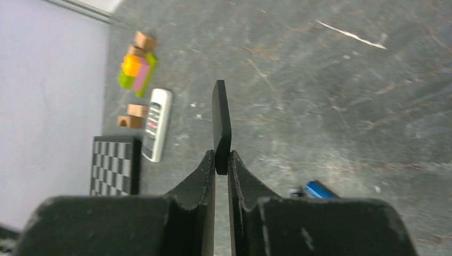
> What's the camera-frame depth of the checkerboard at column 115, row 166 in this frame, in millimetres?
546 mm
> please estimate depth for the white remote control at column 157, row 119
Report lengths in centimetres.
41.3 cm
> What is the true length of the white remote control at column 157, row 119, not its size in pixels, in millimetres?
132 mm
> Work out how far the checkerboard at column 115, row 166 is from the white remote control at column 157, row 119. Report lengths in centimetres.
22.0 cm
